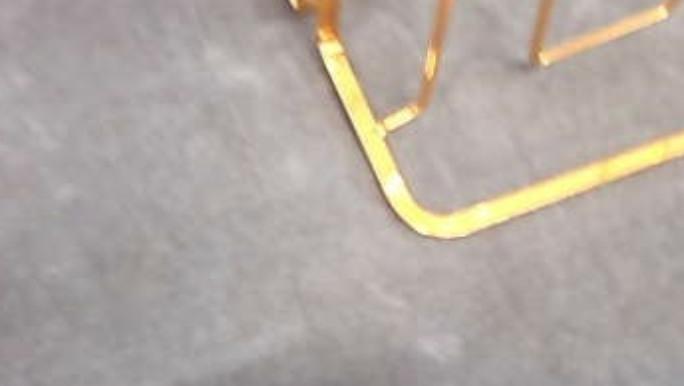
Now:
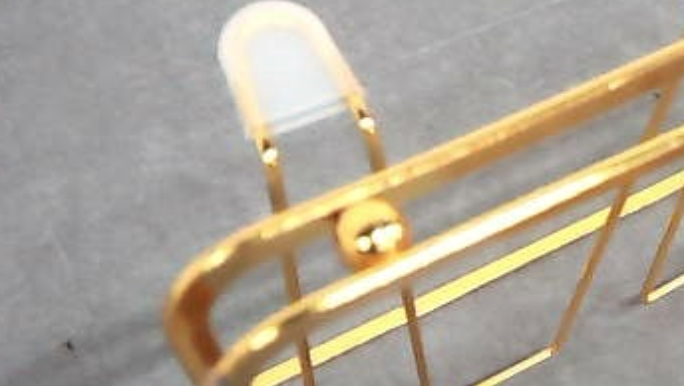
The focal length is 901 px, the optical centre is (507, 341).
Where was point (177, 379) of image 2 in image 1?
out of view
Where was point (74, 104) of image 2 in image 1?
out of view
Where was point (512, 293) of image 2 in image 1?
out of view
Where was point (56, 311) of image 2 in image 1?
out of view
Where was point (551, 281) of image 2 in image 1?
out of view
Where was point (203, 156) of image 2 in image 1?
out of view
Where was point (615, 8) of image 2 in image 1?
out of view
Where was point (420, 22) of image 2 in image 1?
out of view
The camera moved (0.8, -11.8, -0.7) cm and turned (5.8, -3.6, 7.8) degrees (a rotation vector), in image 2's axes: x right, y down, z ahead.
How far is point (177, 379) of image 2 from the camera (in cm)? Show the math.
Match in image 1: out of view, so can't triangulate
Depth: about 28.3 cm
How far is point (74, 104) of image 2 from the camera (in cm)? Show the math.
Match in image 1: out of view, so can't triangulate
Depth: about 32.6 cm
